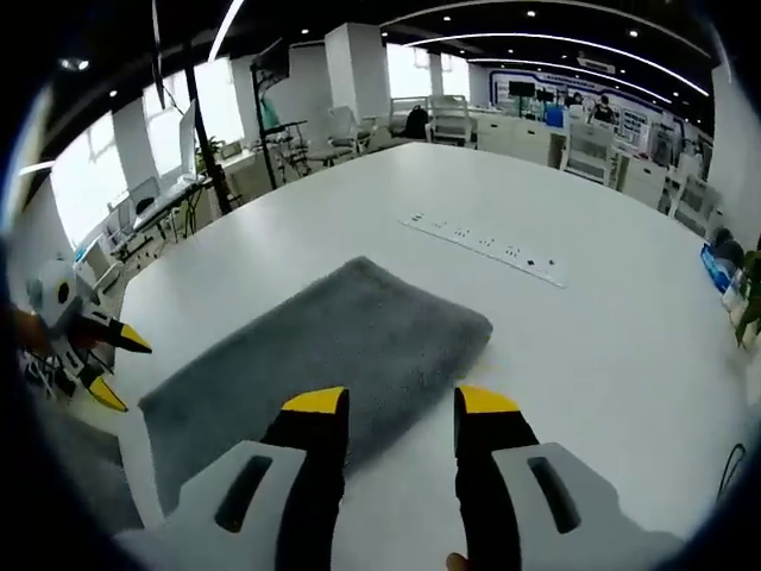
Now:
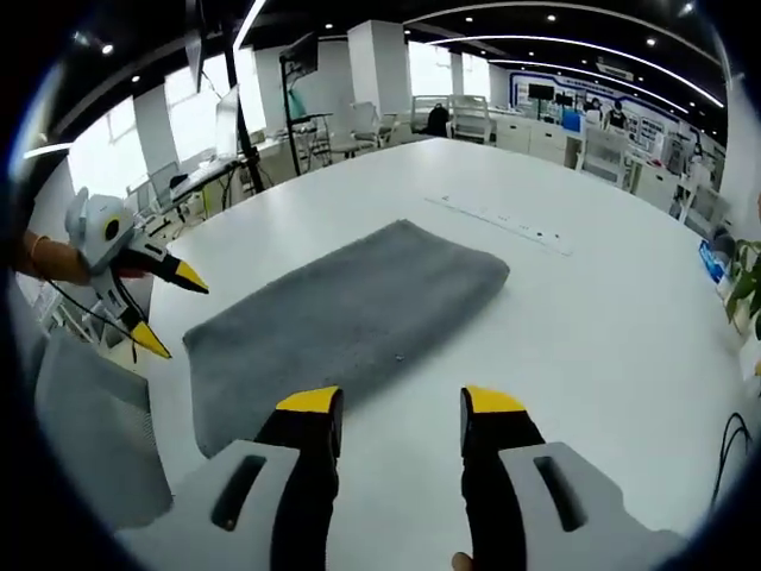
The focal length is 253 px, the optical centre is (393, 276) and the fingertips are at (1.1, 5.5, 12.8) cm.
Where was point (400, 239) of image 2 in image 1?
[356, 287]
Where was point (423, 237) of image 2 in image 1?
[385, 282]
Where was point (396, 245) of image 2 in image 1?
[352, 296]
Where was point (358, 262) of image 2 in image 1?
[308, 319]
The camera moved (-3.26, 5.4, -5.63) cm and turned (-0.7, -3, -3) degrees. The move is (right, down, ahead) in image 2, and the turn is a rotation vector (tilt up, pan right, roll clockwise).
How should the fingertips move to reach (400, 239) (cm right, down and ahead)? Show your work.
In image 1: (356, 287)
Lens distortion: small
Corrected for the turn = (356, 287) rotated by (0.7, 3, 3) degrees = (369, 282)
Shift in y = 282 - 239 = 43 px
Pixels from centre = 282 - 276 = 6 px
Depth = (focal length × move down - pixels from centre × move ahead) / shift = (253 × 5.4 - 6 × (-5.63)) / 43 = (1366.2 - (-33.78)) / 43 = 1399.98 / 43 = 32.6 cm
Right of the camera = (x - centre x) × depth / focal length = (400 - 393) × 32.6 / 253 = 0.9 cm
Down from the camera = (y - centre y) × depth / focal length = (239 - 276) × 32.6 / 253 = -4.8 cm
From the fingertips = (right, down, depth) - fingertips = (0.9, -4.8, 32.6) - (1.1, 5.5, 12.8) = (-0.2, -10.3, 19.8) cm
Between the fingers? no
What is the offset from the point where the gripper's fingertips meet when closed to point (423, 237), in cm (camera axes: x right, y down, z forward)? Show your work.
In image 1: (385, 282)
Lens distortion: small
Corrected for the turn = (385, 282) rotated by (0.7, 3, 3) degrees = (398, 279)
Shift in y = 279 - 237 = 42 px
Pixels from centre = 279 - 276 = 3 px
Depth = (focal length × move down - pixels from centre × move ahead) / shift = (253 × 5.4 - 3 × (-5.63)) / 42 = (1366.2 - (-16.89)) / 42 = 1383.09 / 42 = 32.9 cm
Right of the camera = (x - centre x) × depth / focal length = (423 - 393) × 32.9 / 253 = 3.9 cm
Down from the camera = (y - centre y) × depth / focal length = (237 - 276) × 32.9 / 253 = -5.1 cm
From the fingertips = (right, down, depth) - fingertips = (3.9, -5.1, 32.9) - (1.1, 5.5, 12.8) = (2.8, -10.6, 20.1) cm
Between the fingers? no
